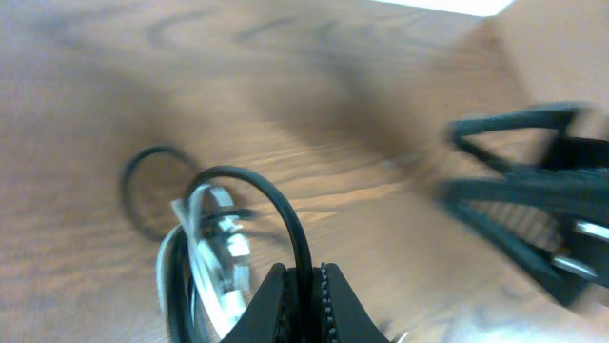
Guess how far the spot at column 302, row 155 is from the lens. In cm, please.
Answer:
37.4 centimeters
distance from the spot at column 308, row 303 to the spot at column 425, row 244, in cm?
Answer:
37.7 centimeters
Do you think the spot at column 93, row 186 or the spot at column 477, row 239 is closer to the camera?
Answer:
the spot at column 93, row 186
I want to know how far the spot at column 425, row 244 is from the camera. In cm, please.
Answer:
42.0 centimeters
Depth estimate for the spot at column 308, row 303, please. In cm, please.
Answer:
8.5 centimeters
How far away from the viewer does the spot at column 329, row 210 sit, in cm?
Answer:
36.7 centimeters
